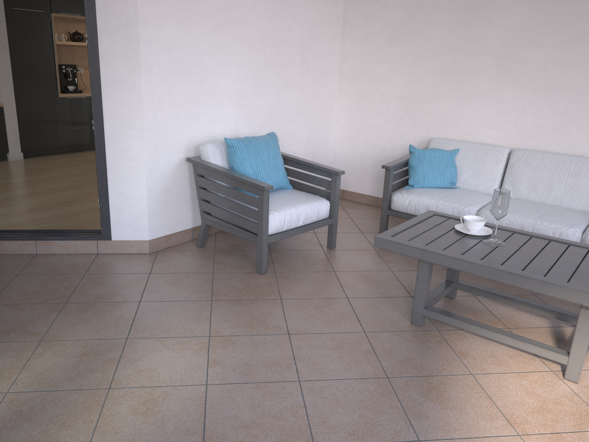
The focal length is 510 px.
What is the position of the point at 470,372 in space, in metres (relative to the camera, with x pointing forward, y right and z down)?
(2.35, 0.81, 0.70)

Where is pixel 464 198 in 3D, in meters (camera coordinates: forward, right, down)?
(3.80, 1.27, -0.16)

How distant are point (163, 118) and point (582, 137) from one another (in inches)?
120

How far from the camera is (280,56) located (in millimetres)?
4222

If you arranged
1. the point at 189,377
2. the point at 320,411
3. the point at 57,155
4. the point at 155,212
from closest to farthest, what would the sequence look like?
1. the point at 320,411
2. the point at 189,377
3. the point at 155,212
4. the point at 57,155

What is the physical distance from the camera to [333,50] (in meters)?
4.79

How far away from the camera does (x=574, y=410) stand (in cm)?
212

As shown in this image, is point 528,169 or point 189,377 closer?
point 189,377

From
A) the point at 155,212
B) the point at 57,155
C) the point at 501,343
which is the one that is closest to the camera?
the point at 501,343

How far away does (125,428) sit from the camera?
1905mm

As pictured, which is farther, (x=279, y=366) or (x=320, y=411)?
(x=279, y=366)

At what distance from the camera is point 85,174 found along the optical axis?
622 centimetres

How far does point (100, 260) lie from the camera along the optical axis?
11.2ft

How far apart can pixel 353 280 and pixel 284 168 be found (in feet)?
3.33

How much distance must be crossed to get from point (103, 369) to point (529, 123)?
3511 millimetres

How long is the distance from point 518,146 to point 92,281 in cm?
333

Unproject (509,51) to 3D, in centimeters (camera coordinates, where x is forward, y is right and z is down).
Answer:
(399, 168, -132)

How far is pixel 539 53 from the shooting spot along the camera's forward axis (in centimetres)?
386

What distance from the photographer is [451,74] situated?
430 centimetres

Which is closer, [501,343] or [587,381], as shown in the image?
[587,381]

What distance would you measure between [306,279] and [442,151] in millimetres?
1681

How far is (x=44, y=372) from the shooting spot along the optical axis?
7.26ft

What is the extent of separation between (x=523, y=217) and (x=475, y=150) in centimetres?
86
